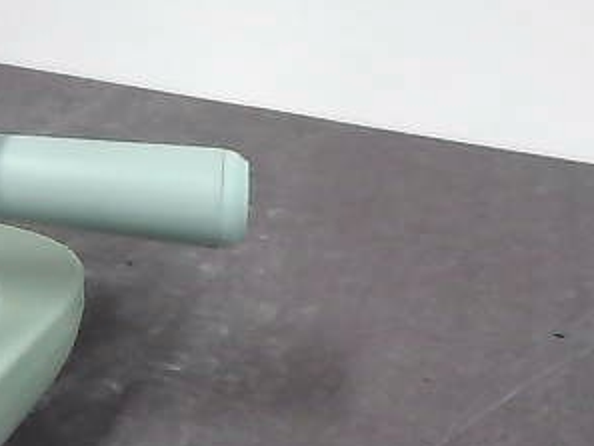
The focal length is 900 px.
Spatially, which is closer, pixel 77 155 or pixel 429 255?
pixel 77 155

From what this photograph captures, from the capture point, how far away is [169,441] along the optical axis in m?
0.352

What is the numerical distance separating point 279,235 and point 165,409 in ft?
0.610

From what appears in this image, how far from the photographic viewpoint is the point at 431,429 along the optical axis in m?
0.374

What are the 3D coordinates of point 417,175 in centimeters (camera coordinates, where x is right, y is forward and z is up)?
(8.7, 65.3, 3.5)

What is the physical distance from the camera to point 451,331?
1.480 ft

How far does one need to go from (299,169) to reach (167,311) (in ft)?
0.726

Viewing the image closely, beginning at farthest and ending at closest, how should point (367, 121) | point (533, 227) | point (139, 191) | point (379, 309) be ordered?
point (367, 121) → point (533, 227) → point (379, 309) → point (139, 191)

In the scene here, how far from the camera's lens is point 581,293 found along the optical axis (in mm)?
505

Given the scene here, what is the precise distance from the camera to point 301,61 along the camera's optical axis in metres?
0.738

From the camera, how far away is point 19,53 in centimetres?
78.3

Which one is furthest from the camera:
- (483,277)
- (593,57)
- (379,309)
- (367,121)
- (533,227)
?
(367,121)

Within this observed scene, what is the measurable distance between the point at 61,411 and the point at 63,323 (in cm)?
5.2

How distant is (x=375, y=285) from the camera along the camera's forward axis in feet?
1.608

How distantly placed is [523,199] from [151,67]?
0.327 meters

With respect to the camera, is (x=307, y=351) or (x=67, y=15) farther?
(x=67, y=15)

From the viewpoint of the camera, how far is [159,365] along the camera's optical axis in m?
0.401

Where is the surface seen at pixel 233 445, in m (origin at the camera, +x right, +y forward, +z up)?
(-0.025, 0.353, -0.087)

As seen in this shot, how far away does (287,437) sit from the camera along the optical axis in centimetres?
36.1

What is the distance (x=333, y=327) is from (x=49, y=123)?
12.50 inches

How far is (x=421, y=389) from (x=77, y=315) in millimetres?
154

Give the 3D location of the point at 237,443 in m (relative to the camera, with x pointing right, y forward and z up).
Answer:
(-0.024, 0.355, -0.087)

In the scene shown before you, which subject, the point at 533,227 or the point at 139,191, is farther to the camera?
the point at 533,227
